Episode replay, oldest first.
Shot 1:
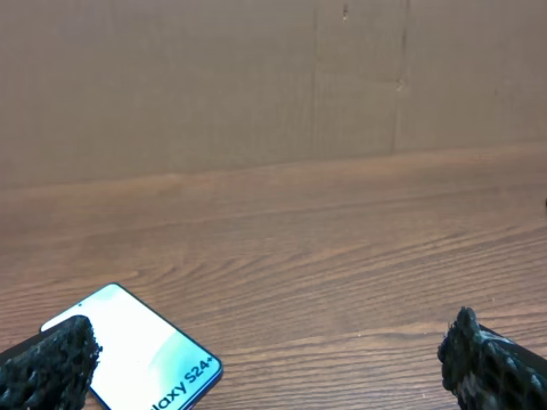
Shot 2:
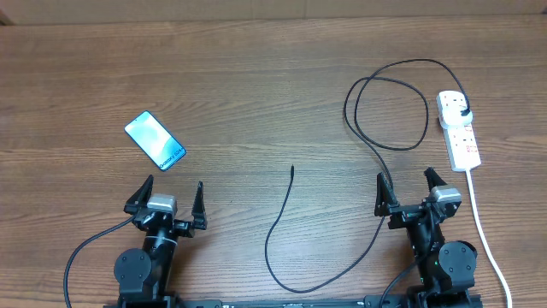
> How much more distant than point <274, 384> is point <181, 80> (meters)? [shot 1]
0.284m
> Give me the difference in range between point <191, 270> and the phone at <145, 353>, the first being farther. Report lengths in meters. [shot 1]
0.098m
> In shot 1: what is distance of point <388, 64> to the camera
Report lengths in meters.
0.586m
